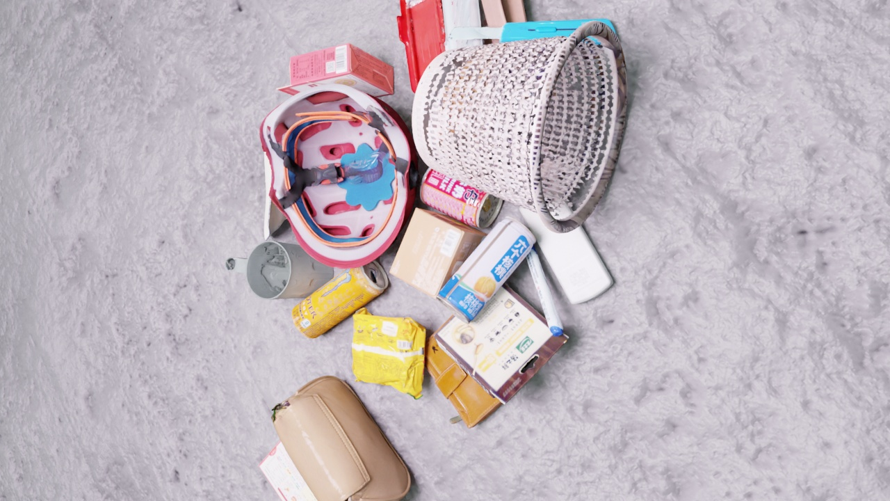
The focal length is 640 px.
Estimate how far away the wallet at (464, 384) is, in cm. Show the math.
Edges: (426, 345), (493, 412)
Real span ≈ 12.6 cm
Span in pixels = √((493 - 426)² + (412 - 345)²) = 95 px
Distance = focal length · real span / span in pixels = 640 · 12.6 / 95 = 84.9 cm
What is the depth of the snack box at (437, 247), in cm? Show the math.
Edges: (454, 219), (421, 291)
Real span ≈ 10.4 cm
Span in pixels = √((454 - 421)² + (291 - 219)²) = 79 px
Distance = focal length · real span / span in pixels = 640 · 10.4 / 79 = 84.3 cm
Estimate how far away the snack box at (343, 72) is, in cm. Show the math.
Edges: (278, 88), (394, 91)
Real span ≈ 16.6 cm
Span in pixels = √((394 - 278)² + (91 - 88)²) = 116 px
Distance = focal length · real span / span in pixels = 640 · 16.6 / 116 = 91.6 cm
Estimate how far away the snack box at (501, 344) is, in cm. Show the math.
Edges: (450, 316), (523, 385)
Real span ≈ 12.5 cm
Span in pixels = √((523 - 450)² + (385 - 316)²) = 100 px
Distance = focal length · real span / span in pixels = 640 · 12.5 / 100 = 80.0 cm
